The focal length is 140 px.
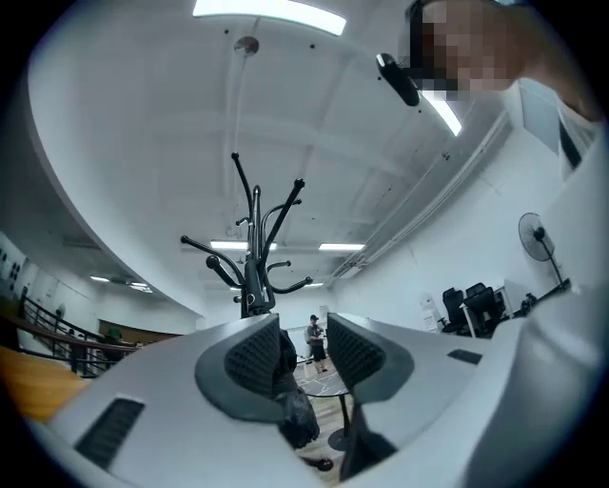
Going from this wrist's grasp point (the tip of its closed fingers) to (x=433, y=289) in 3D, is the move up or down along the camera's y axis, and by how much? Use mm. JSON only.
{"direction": "down", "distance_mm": 1162}

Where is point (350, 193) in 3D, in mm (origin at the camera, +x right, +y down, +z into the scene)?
(1136, -1228, 3363)

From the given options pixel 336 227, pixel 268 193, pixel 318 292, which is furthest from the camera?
pixel 318 292

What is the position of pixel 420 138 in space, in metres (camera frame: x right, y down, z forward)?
(2.505, -2.280, 2.199)

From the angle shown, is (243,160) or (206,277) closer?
(243,160)

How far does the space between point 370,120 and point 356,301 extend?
20.076ft

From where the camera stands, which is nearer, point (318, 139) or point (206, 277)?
point (318, 139)

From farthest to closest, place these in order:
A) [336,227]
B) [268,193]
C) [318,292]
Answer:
1. [318,292]
2. [336,227]
3. [268,193]

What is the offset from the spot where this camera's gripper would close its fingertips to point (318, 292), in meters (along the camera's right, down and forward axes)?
(0.667, 2.377, 6.828)

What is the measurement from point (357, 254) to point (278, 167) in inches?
150.64

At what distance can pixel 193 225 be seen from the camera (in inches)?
116.18

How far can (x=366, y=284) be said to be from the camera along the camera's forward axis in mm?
5336

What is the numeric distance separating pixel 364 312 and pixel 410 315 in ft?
6.604

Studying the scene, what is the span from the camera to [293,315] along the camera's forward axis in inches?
237.47

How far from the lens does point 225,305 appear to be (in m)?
5.241

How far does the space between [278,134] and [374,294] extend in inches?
220.50

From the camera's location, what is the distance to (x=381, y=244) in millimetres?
4708

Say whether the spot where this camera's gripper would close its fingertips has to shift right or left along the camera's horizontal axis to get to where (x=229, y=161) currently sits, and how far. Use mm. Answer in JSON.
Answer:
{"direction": "left", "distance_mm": 1314}

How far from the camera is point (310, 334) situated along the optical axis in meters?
3.312

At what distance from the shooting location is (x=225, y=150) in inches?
77.45

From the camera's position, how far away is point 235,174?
235.4 centimetres

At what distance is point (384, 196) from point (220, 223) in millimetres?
4362

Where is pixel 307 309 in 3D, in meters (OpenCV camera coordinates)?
(0.143, 3.072, 6.351)

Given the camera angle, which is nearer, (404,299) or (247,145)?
(247,145)

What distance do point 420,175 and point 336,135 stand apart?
271.1cm

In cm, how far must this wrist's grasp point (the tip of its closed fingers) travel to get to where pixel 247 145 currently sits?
273.2

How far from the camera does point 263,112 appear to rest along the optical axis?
1682 mm
